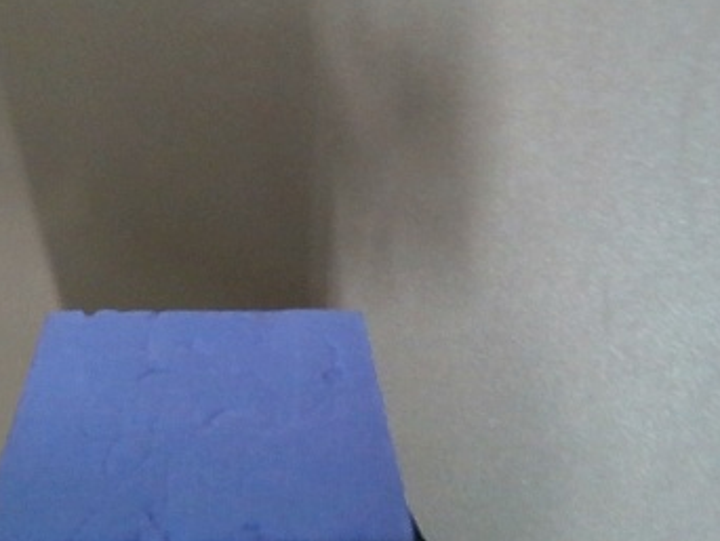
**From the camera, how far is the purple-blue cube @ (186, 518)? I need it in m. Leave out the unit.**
0.111

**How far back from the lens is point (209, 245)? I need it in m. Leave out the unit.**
0.191

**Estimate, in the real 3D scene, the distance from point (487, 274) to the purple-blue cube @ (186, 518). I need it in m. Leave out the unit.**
0.096

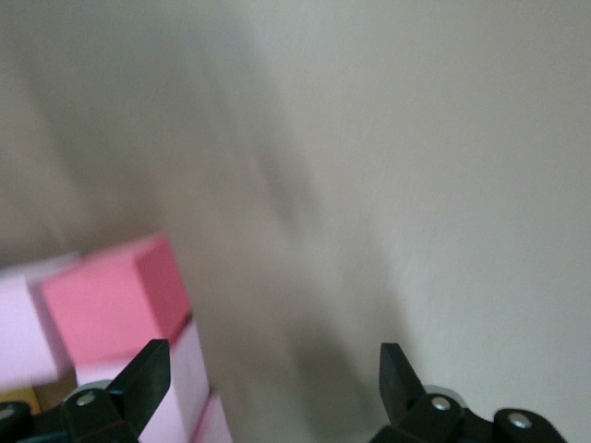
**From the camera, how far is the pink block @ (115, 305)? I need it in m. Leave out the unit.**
0.211

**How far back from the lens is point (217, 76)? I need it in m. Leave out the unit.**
0.245

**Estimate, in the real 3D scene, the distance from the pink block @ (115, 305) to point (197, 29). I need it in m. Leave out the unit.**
0.186

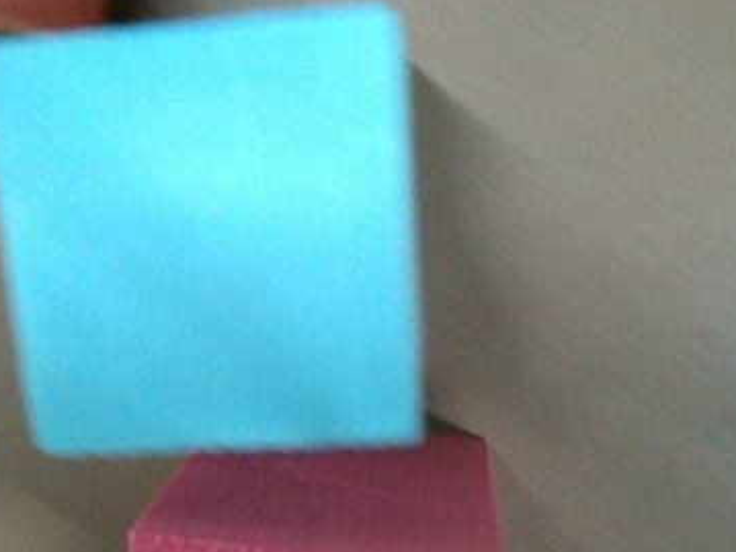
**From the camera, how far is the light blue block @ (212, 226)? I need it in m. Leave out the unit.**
0.112

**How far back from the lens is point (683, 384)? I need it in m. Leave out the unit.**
0.169

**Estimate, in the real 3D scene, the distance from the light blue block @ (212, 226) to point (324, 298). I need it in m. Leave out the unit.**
0.019

